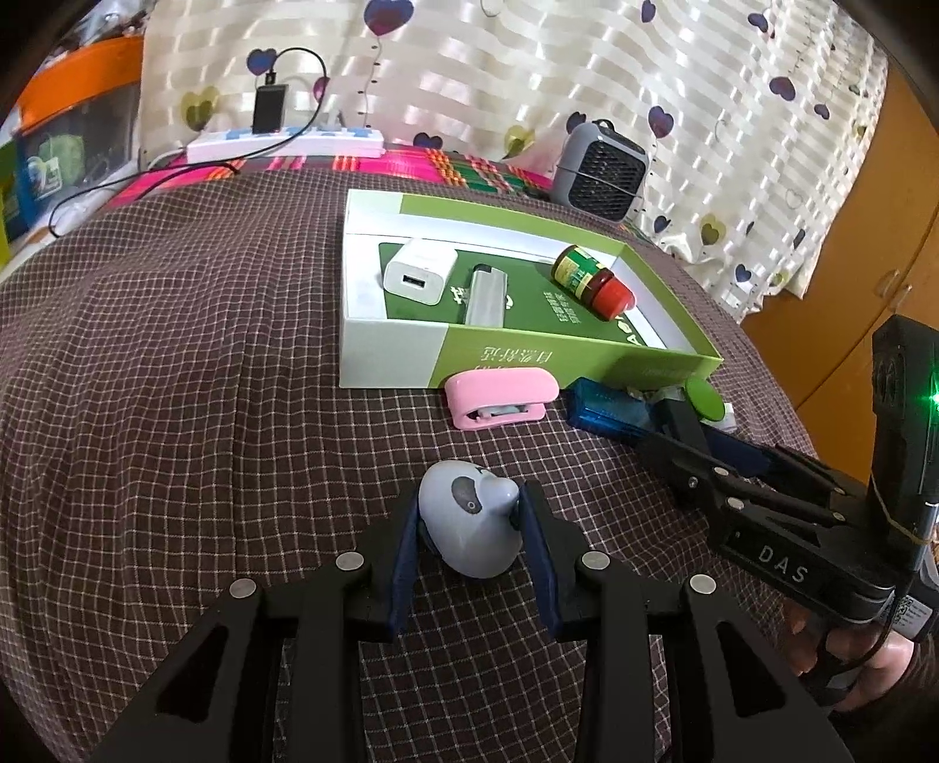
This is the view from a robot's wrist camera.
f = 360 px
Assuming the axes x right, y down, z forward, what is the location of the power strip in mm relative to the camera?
(-219, -300, 306)

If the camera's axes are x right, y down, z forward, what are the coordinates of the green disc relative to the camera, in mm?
(139, 1, 180)

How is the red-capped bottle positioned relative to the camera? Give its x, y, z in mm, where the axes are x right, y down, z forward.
(85, -79, 227)

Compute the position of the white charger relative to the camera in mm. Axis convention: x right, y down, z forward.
(-25, -66, 179)

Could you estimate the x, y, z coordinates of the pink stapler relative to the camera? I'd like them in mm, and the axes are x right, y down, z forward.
(12, -1, 143)

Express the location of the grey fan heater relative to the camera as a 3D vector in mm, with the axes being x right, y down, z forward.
(165, -280, 358)

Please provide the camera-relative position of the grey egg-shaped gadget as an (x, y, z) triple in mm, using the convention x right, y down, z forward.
(1, 36, 105)

